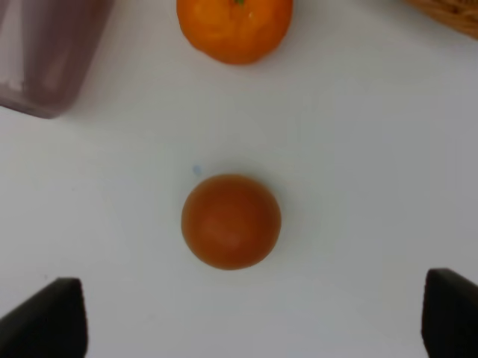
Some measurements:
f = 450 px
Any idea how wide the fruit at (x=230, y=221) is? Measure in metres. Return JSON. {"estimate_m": 0.065}
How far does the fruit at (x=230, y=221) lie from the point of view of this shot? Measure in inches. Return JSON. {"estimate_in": 10.9}
